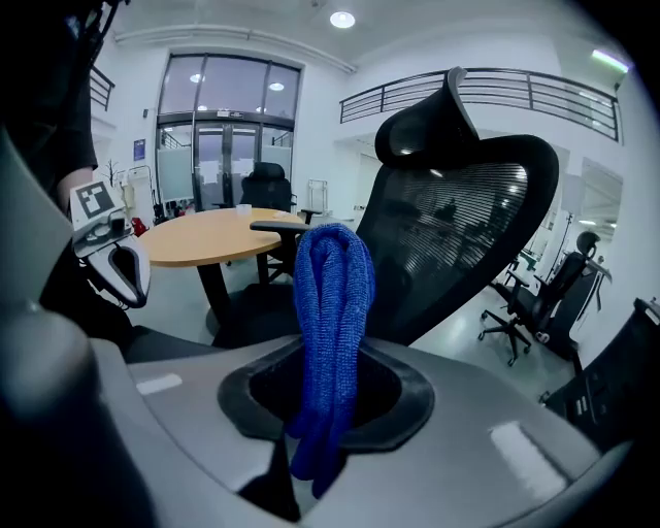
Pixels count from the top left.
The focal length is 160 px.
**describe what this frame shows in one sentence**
A wrist-camera view of a folded blue cloth at the gripper, with a black mesh office chair behind it and a round wooden table, more chairs and glass doors in a bright white room.

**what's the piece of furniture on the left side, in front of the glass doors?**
It's a round table with a light wood top and dark legs.

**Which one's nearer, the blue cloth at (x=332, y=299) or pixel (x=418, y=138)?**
the blue cloth at (x=332, y=299)

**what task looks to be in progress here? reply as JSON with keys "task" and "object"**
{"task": "handling a folded cloth with the gripper near an office chair", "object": "blue cloth"}

